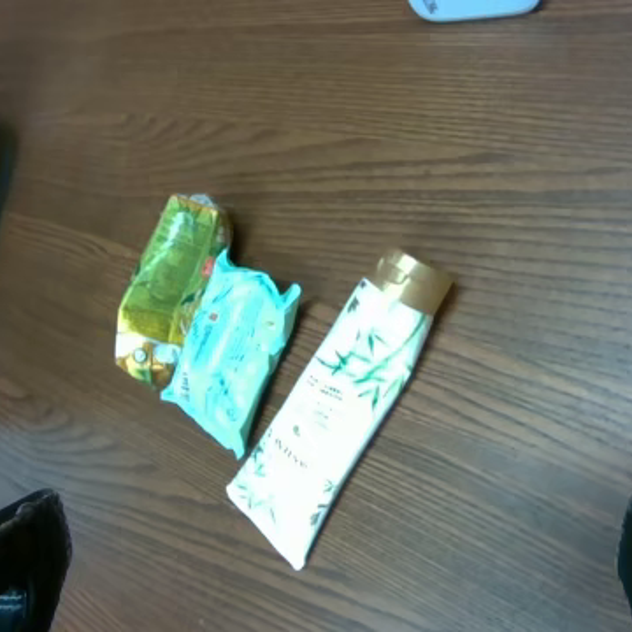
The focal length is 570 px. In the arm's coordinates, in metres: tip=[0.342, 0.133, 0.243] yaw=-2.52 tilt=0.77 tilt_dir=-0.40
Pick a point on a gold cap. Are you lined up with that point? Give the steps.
Gold cap: pixel (409, 281)
Where the gripper would land, going straight down: (547, 460)
Offset right in the image ≈ -0.065 m
Offset up in the image ≈ 0.100 m
Image right, in the arm's axes = (cos(yaw), sin(yaw)) = (cos(-2.52), sin(-2.52)) = (-0.813, -0.582)
Image up, in the arm's axes = (-sin(yaw), cos(yaw)) = (0.582, -0.813)
Move = offset right * image right + offset up * image up = -0.065 * (-0.813, -0.582) + 0.100 * (0.582, -0.813) = (0.111, -0.043) m
New position = tip + move = (0.342, 0.133) + (0.111, -0.043) = (0.453, 0.090) m
Distance to move = sqrt(0.111^2 + (-0.043)^2) = 0.119 m
Lined up (within 0.02 m)? 0.119 >= 0.02, so no
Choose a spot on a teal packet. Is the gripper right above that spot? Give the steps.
Teal packet: pixel (243, 323)
Where the gripper would land, going straight down: (547, 460)
Offset right in the image ≈ -0.197 m
Offset up in the image ≈ 0.089 m
Image right, in the arm's axes = (cos(yaw), sin(yaw)) = (cos(-2.52), sin(-2.52)) = (-0.813, -0.582)
Image up, in the arm's axes = (-sin(yaw), cos(yaw)) = (0.582, -0.813)
Move = offset right * image right + offset up * image up = -0.197 * (-0.813, -0.582) + 0.089 * (0.582, -0.813) = (0.212, 0.042) m
New position = tip + move = (0.342, 0.133) + (0.212, 0.042) = (0.554, 0.175) m
Distance to move = sqrt(0.212^2 + 0.042^2) = 0.216 m
Lined up (within 0.02 m)? 0.216 >= 0.02, so no
